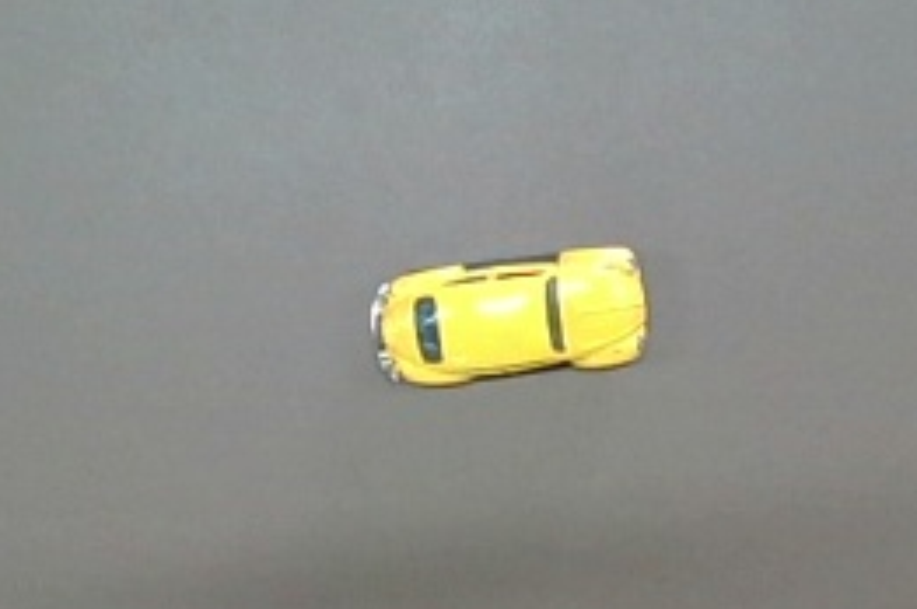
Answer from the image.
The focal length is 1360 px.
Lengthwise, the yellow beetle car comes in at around eleven centimetres.
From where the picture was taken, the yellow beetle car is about fifty-three centimetres away.
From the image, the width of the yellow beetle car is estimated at four centimetres.
